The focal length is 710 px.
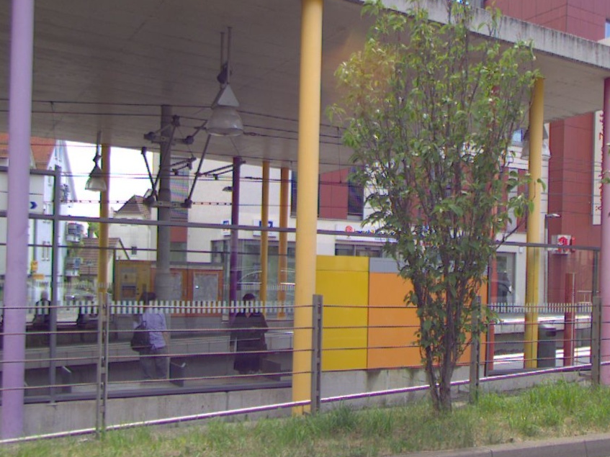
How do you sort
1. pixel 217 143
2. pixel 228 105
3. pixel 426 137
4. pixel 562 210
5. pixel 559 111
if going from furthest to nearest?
pixel 562 210
pixel 217 143
pixel 559 111
pixel 228 105
pixel 426 137

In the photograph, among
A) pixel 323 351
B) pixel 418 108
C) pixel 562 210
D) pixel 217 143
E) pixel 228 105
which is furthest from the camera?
pixel 562 210

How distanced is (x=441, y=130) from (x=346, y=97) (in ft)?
3.84

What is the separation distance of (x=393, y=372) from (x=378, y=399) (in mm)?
438

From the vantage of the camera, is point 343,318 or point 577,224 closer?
point 343,318

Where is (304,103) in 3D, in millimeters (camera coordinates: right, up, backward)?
(-4, 1543, -9233)

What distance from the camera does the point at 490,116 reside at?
608 centimetres

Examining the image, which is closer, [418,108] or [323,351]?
[418,108]

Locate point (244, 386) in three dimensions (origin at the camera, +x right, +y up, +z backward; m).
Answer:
(-0.79, -2.00, -9.20)

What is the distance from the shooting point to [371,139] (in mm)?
6666

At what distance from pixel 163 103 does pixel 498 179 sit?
33.8ft

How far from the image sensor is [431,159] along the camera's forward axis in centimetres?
621

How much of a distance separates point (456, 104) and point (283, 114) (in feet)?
35.3

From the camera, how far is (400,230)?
6.28 m

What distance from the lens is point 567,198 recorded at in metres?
34.7

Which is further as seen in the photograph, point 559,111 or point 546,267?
point 546,267

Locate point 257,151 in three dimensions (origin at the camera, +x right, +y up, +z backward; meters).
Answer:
(-1.40, 2.21, -21.37)

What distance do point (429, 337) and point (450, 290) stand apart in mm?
442

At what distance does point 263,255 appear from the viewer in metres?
22.4

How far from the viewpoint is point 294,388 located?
906 cm

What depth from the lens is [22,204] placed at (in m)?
8.11

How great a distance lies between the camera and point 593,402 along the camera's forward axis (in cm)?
646

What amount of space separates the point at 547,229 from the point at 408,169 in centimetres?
2997
